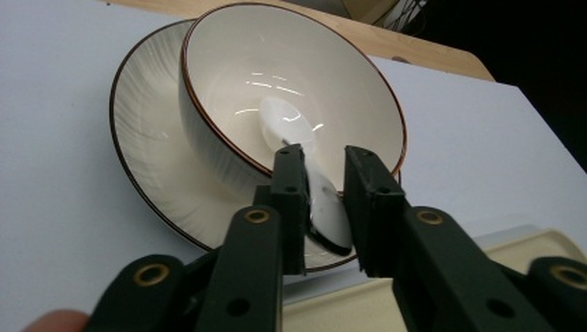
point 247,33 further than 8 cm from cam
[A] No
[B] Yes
[B]
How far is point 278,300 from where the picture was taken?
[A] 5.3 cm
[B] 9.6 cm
[A]
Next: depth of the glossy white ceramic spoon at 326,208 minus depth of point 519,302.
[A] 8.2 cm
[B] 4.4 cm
[B]
